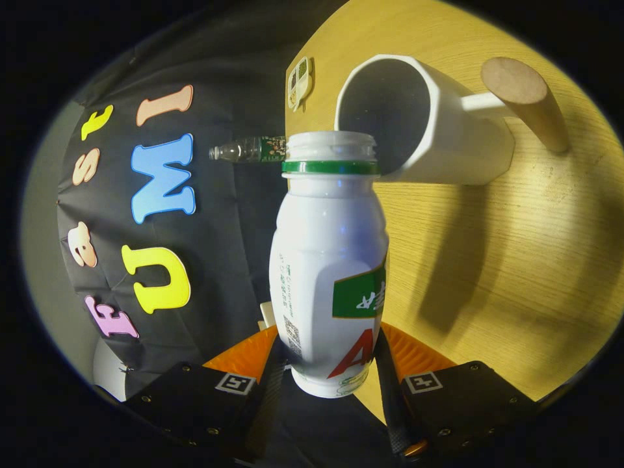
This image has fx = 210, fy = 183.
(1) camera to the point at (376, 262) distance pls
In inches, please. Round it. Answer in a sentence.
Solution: In this image, the depth of the point at (376, 262) is roughly 3 in.
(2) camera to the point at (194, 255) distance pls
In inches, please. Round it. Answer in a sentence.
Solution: In this image, the depth of the point at (194, 255) is roughly 27 in.
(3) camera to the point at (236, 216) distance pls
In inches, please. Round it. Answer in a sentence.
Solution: In this image, the depth of the point at (236, 216) is roughly 28 in.
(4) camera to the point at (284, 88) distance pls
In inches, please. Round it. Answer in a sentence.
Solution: In this image, the depth of the point at (284, 88) is roughly 27 in.
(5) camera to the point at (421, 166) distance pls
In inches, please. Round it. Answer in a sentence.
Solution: In this image, the depth of the point at (421, 166) is roughly 3 in.
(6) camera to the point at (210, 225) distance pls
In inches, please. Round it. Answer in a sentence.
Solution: In this image, the depth of the point at (210, 225) is roughly 28 in.
